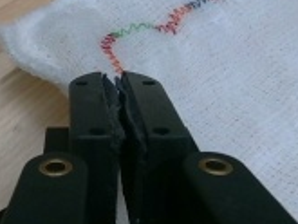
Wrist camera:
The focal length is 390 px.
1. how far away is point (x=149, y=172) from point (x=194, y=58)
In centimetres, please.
6.3 cm.
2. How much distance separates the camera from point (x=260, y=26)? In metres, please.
0.156 m.
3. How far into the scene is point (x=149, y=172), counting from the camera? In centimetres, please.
8.2 cm.
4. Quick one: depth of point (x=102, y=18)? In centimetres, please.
12.7 cm.
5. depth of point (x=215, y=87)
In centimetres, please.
13.0 cm.
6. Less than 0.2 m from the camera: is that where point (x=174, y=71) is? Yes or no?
Yes.
